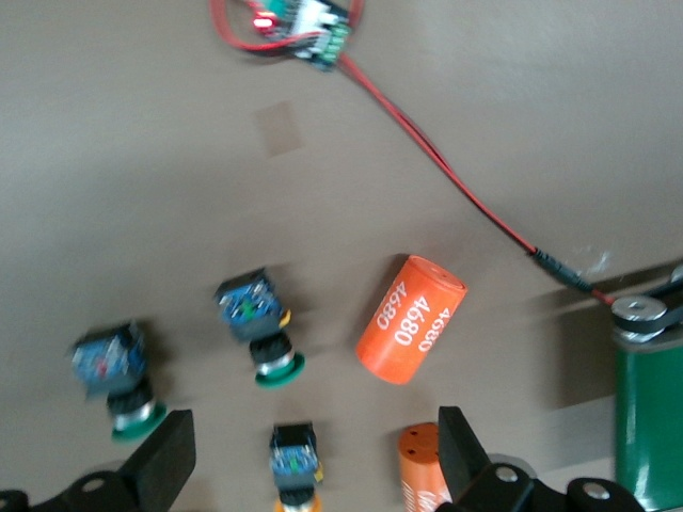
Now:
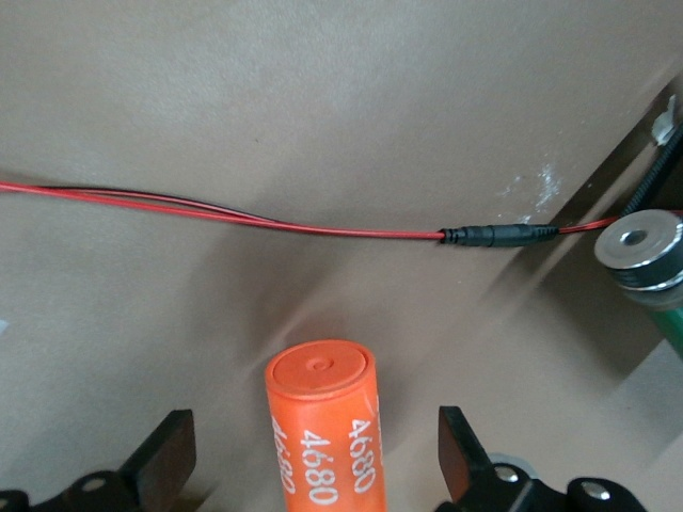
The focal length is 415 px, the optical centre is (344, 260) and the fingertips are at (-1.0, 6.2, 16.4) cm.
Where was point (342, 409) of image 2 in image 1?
[446, 297]
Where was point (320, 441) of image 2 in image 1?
[425, 306]
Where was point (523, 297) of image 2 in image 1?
[545, 316]
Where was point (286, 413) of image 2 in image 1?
[416, 281]
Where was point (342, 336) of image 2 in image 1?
[445, 269]
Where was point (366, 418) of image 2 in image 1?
[450, 312]
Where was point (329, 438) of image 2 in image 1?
[430, 308]
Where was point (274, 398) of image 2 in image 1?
[413, 271]
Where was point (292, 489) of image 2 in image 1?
[385, 326]
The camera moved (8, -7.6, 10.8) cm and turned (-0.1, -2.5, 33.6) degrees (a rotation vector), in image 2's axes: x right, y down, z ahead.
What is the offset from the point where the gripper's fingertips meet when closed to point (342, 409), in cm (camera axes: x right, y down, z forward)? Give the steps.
Match in image 1: (446, 297)
Lens distortion: small
Corrected for the turn = (446, 297) rotated by (0.1, 2.5, -33.6) degrees = (468, 228)
Disparity in y = 228 - 409 = -181 px
Pixels from centre = 228 - 260 = -32 px
Depth = (focal length * move down - pixels from centre * move ahead) / disparity = (415 * (-7.6) - (-32) * 10.8) / (-181) = (-3154 - (-345.6)) / (-181) = -2808.4 / (-181) = 15.5 cm
Right of the camera = (x - centre x) * depth / focal length = (342 - 344) * 15.5 / 415 = -0.1 cm
Down from the camera = (y - centre y) * depth / focal length = (409 - 260) * 15.5 / 415 = 5.6 cm
From the fingertips = (right, down, depth) - fingertips = (-0.1, 5.6, 15.5) - (-1.0, 6.2, 16.4) = (0.9, -0.6, -0.9) cm
If I closed now, would that point be between the fingertips? yes
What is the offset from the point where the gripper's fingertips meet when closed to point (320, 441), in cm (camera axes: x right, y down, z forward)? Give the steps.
Match in image 1: (425, 306)
Lens distortion: small
Corrected for the turn = (425, 306) rotated by (0.1, 2.5, -33.6) degrees = (455, 248)
Disparity in y = 248 - 441 = -193 px
Pixels from centre = 248 - 260 = -12 px
Depth = (focal length * move down - pixels from centre * move ahead) / disparity = (415 * (-7.6) - (-12) * 10.8) / (-193) = (-3154 - (-129.6)) / (-193) = -3024.4 / (-193) = 15.7 cm
Right of the camera = (x - centre x) * depth / focal length = (320 - 344) * 15.7 / 415 = -0.9 cm
Down from the camera = (y - centre y) * depth / focal length = (441 - 260) * 15.7 / 415 = 6.8 cm
From the fingertips = (right, down, depth) - fingertips = (-0.9, 6.8, 15.7) - (-1.0, 6.2, 16.4) = (0.1, 0.6, -0.7) cm
If I closed now, would that point be between the fingertips? yes
